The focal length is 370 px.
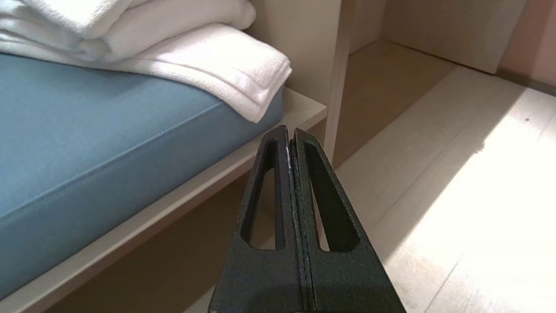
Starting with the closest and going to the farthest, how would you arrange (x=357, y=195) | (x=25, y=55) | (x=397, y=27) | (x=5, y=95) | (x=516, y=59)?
(x=5, y=95)
(x=25, y=55)
(x=357, y=195)
(x=516, y=59)
(x=397, y=27)

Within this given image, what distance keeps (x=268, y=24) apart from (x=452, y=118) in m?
0.955

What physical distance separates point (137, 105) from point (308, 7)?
27.8 centimetres

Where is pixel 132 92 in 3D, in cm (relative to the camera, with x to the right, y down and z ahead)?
(-17.0, -7.5, 41.8)

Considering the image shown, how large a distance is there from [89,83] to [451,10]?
4.988 ft

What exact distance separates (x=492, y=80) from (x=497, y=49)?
0.120m

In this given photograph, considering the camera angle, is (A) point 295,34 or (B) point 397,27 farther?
(B) point 397,27

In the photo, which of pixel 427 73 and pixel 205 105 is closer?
pixel 205 105

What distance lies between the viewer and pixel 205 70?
43.8 cm

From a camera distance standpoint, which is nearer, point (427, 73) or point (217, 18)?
point (217, 18)

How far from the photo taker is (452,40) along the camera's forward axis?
1573 mm

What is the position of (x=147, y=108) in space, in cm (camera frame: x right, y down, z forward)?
(-14.7, -5.4, 40.3)

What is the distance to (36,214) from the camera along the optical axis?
31.2cm

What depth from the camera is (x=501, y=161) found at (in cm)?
115.2

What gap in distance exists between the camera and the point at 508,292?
0.827m

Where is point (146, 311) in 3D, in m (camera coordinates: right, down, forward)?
(-0.248, 0.292, 0.675)

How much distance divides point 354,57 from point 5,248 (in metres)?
1.507

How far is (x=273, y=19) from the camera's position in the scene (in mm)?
571

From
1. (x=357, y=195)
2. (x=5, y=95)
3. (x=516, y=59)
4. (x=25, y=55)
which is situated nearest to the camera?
(x=5, y=95)

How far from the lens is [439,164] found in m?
1.129

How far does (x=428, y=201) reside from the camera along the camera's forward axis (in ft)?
3.342

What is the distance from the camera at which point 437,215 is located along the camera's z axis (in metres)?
0.983

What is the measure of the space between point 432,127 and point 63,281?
1.196 m
